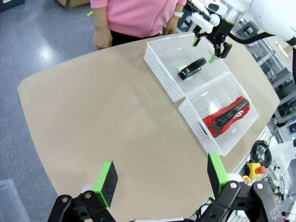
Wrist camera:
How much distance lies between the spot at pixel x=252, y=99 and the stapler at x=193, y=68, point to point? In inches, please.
roughly 15.6 in
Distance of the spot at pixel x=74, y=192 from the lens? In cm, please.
roughly 35.2 cm
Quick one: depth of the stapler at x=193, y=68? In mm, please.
roughly 582 mm
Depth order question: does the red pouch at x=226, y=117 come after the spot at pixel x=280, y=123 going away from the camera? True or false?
false
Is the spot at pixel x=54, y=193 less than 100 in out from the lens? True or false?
true
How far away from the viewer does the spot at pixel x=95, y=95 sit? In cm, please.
roughly 46.8 cm
